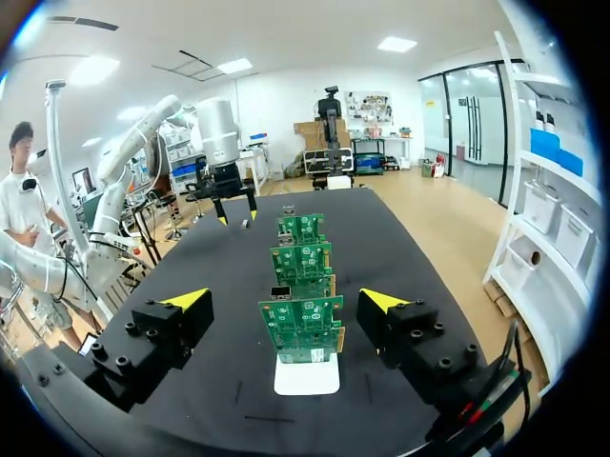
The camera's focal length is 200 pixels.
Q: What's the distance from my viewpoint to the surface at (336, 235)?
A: 50.2 centimeters.
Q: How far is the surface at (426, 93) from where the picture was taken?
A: 306.2 centimeters.
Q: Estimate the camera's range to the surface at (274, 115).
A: 370.9 centimeters.
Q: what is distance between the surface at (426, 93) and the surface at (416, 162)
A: 172.2 centimeters.
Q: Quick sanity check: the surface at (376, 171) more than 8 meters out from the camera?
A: No.
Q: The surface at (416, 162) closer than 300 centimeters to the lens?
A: No.
